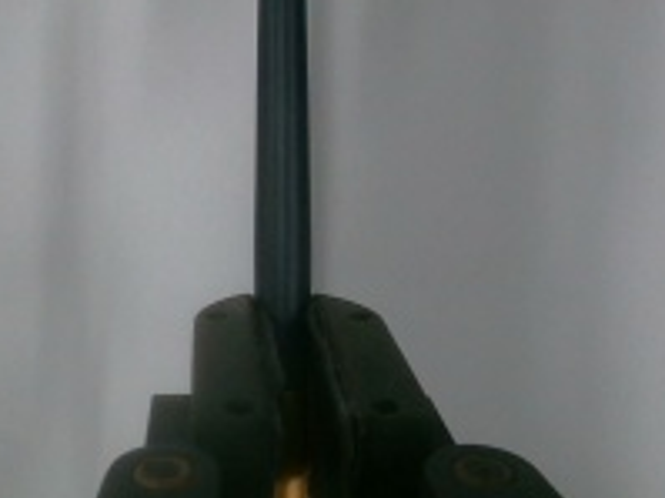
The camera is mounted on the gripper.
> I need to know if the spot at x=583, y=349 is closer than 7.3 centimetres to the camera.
No
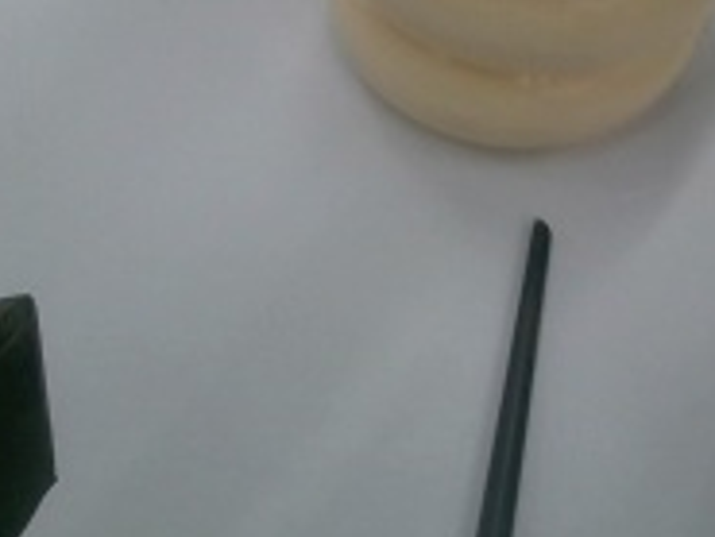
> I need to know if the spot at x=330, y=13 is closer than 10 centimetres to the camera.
No
